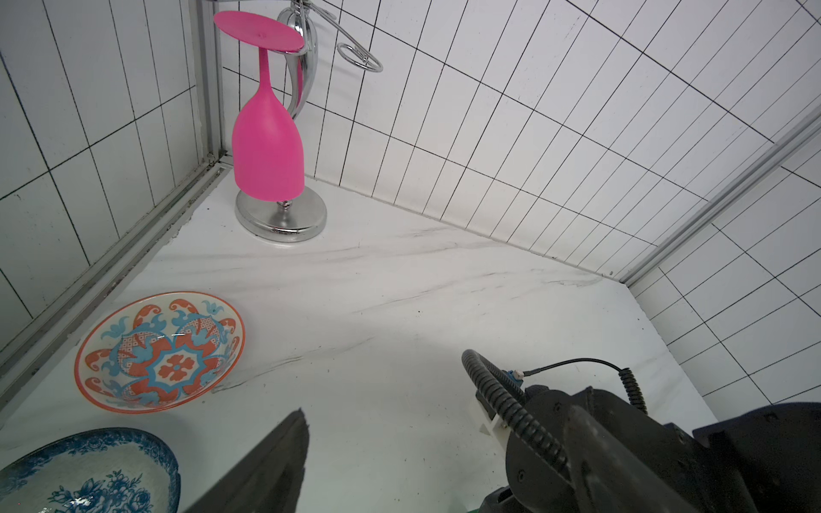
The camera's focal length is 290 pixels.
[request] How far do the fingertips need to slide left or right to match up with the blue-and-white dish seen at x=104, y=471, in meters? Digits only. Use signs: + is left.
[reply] +0.260
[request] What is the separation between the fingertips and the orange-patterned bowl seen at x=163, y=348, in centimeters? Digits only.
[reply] 35.6
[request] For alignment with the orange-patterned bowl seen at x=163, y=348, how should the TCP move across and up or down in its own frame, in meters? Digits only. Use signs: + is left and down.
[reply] (+0.281, +0.133)
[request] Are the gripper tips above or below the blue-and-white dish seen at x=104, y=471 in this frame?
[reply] above
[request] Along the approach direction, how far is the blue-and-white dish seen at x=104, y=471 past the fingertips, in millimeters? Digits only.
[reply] 74
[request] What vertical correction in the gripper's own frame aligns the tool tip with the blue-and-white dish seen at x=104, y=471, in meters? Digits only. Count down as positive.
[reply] +0.161
